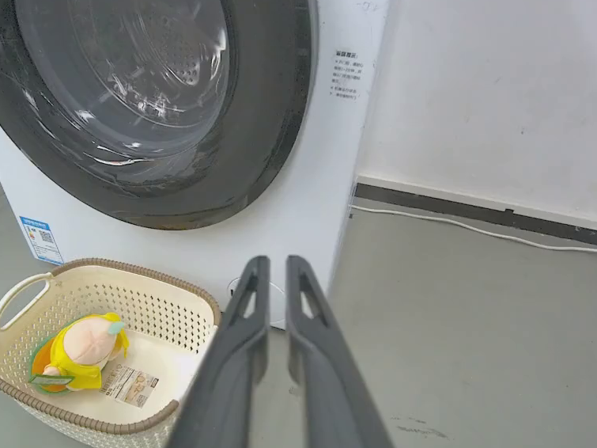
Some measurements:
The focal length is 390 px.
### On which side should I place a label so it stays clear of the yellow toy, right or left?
Right

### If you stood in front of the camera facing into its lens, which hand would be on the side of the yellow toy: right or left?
Right

